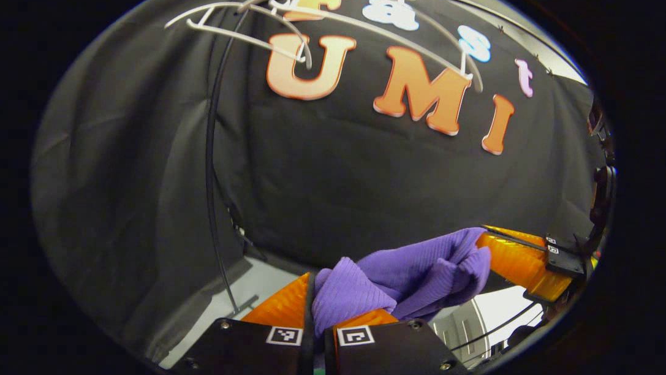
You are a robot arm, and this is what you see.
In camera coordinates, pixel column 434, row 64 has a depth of fifty-four centimetres.
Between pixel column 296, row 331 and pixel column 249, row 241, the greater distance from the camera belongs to pixel column 249, row 241.
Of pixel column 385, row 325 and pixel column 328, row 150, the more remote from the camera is pixel column 328, row 150.
